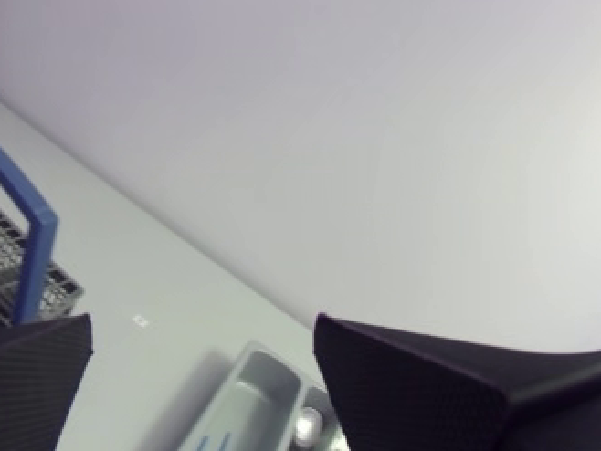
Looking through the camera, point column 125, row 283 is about 53.4 centimeters away.
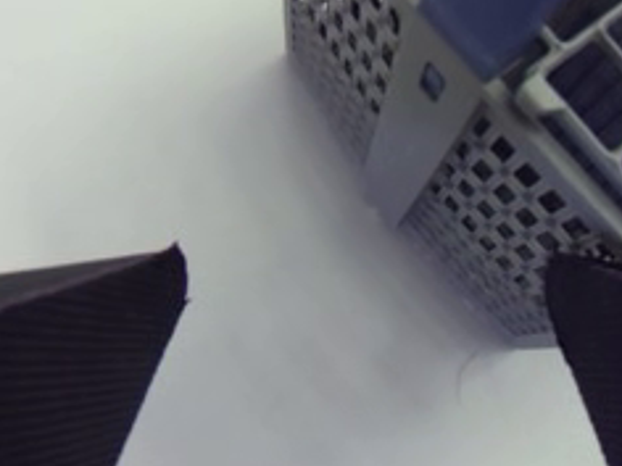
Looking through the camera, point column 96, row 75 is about 21.8 centimeters away.
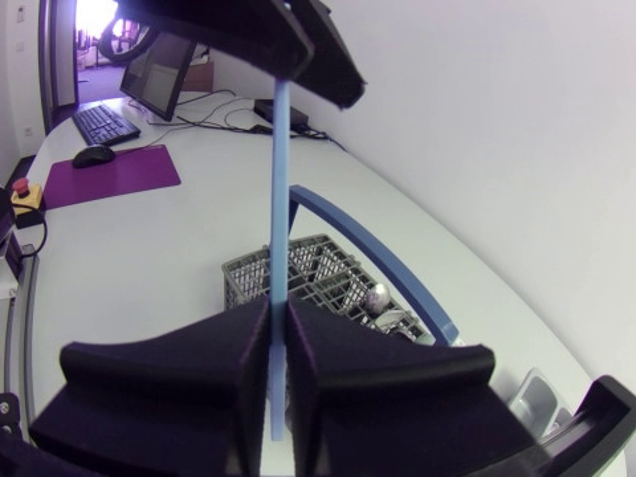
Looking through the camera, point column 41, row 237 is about 39.0 centimeters away.
